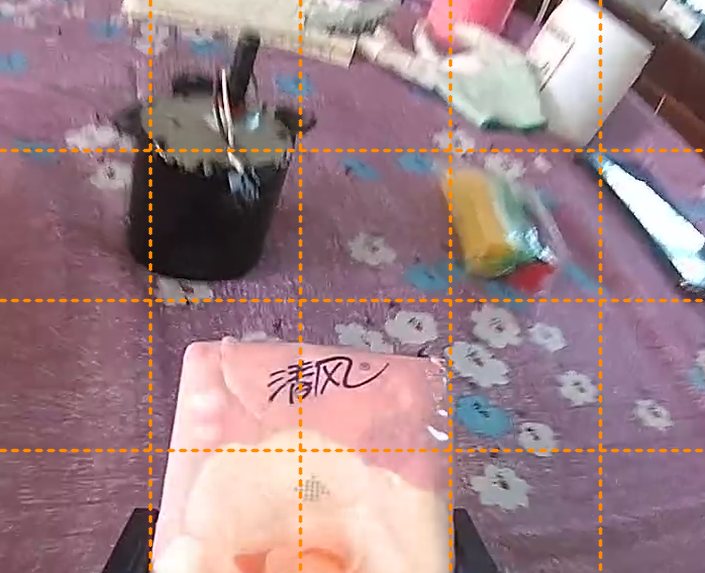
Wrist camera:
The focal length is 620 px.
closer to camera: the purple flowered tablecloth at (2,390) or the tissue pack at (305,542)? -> The tissue pack
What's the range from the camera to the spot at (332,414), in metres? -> About 0.117 meters
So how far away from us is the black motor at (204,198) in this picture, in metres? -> About 0.202 meters
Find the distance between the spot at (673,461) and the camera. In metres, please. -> About 0.232 meters
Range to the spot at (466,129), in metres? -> About 0.412 meters
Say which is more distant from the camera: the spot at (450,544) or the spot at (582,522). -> The spot at (582,522)
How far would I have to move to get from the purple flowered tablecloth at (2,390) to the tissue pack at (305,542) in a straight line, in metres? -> About 0.117 meters
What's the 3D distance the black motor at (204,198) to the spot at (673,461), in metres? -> About 0.214 meters
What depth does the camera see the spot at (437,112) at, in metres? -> About 0.422 meters
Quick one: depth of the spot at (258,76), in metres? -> About 0.390 meters
